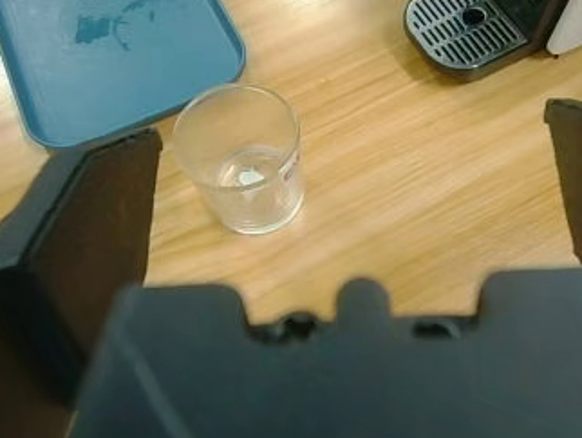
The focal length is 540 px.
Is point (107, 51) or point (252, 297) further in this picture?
point (107, 51)

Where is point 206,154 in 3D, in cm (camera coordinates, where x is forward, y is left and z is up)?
(39.3, 6.0, 4.7)

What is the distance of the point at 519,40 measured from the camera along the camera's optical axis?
15.15 inches

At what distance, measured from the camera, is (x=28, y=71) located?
439 millimetres

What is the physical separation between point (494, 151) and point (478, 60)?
7.0cm

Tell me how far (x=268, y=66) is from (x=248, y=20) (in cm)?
5.0

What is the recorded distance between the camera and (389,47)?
1.387 ft

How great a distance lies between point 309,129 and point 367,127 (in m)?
0.044

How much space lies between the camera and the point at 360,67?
0.418 meters

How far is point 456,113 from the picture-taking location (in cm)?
39.6

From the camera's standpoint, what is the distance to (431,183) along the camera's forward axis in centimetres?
37.8

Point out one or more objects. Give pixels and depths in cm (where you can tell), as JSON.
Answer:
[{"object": "glass cup", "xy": [241, 160]}, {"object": "blue tray", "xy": [103, 19], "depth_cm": 45.2}]

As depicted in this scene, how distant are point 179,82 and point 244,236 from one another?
13.9 centimetres

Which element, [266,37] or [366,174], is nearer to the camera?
[366,174]

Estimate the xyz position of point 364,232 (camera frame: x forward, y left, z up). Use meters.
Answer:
(0.369, -0.051, -0.009)

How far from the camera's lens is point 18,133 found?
1.382 feet

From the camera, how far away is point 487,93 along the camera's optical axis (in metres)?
0.400

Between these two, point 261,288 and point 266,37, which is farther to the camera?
point 266,37
